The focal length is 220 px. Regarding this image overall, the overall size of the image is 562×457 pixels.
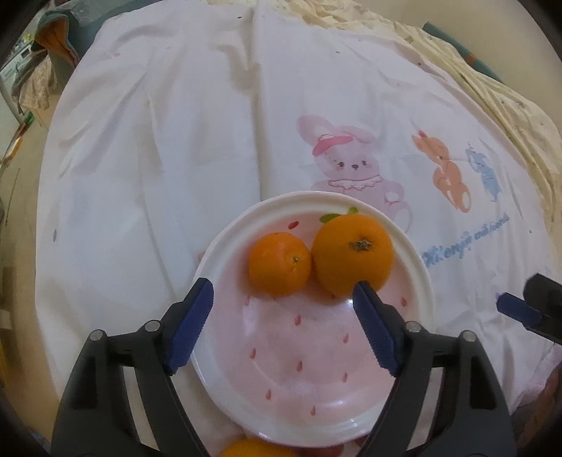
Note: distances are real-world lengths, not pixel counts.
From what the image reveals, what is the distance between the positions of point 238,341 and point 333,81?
0.342m

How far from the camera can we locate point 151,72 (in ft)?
0.651

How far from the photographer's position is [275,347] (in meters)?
0.139

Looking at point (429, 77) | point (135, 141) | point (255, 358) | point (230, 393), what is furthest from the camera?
point (429, 77)

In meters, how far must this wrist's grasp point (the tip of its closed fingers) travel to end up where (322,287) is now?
0.049

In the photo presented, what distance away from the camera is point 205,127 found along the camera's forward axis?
0.186m

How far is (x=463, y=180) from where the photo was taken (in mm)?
244

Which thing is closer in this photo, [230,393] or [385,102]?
[230,393]

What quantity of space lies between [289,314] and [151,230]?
4.75 inches

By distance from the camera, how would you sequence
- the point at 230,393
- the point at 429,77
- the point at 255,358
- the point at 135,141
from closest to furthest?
the point at 230,393, the point at 255,358, the point at 135,141, the point at 429,77

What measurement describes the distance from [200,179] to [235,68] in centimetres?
18.2

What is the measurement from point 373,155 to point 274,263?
171 mm

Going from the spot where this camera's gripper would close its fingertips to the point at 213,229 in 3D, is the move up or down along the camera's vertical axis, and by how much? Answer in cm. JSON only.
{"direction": "up", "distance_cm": 3.3}

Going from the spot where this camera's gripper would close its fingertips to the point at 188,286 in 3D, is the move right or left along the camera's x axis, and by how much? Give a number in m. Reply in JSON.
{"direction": "left", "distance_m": 0.064}

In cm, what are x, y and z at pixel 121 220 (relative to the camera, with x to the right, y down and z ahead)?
(-12.4, -0.4, 13.3)

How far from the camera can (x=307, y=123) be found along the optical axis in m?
0.224

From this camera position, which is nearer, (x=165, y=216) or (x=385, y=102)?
(x=165, y=216)

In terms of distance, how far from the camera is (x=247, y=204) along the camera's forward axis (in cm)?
17.0

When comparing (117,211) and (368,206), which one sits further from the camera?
(368,206)

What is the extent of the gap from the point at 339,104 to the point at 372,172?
0.362 feet

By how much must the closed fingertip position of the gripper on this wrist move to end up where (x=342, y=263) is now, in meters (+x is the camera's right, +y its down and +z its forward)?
(0.039, -0.010, 0.005)

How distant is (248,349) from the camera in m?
0.133

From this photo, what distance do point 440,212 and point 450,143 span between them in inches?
6.97

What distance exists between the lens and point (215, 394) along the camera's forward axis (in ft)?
0.313

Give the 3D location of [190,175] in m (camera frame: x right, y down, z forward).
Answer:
(-0.076, -0.042, 0.165)

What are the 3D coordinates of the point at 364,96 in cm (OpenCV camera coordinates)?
(12.2, -19.3, 26.5)

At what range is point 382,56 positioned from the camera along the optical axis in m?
0.370
